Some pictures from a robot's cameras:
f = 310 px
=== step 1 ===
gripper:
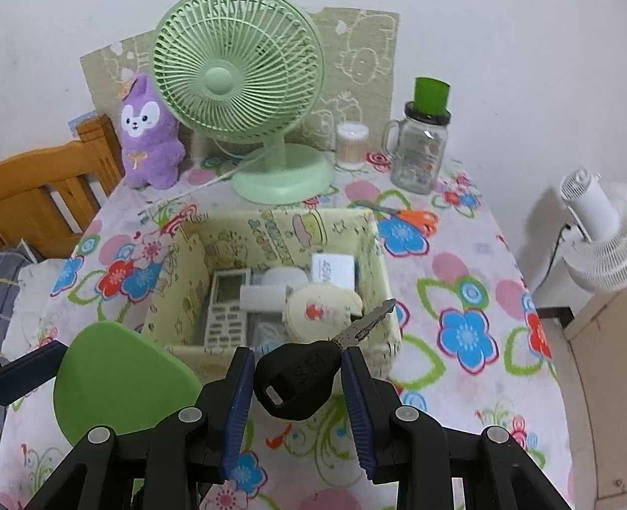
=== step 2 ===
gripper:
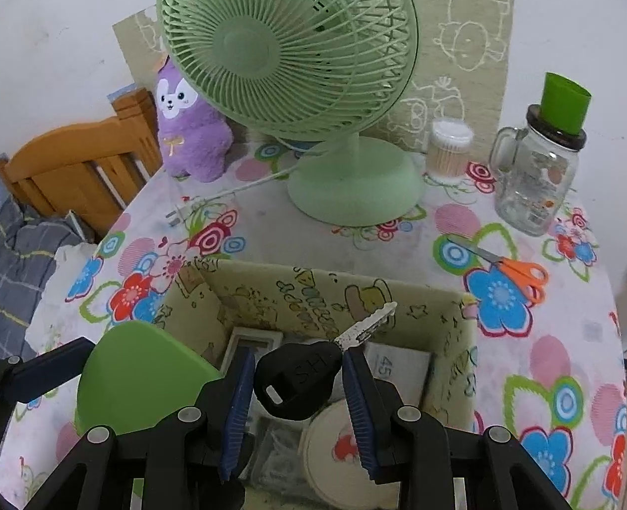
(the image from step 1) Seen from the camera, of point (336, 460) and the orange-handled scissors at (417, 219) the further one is the orange-handled scissors at (417, 219).
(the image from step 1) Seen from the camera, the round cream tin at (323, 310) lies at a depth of 273 millimeters.
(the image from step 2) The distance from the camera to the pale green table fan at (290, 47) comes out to 164 millimeters.
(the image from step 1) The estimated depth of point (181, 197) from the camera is 491 millimeters.
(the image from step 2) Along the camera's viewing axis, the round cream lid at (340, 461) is 148 millimeters out.
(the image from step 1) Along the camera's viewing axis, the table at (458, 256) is 392 millimeters out.
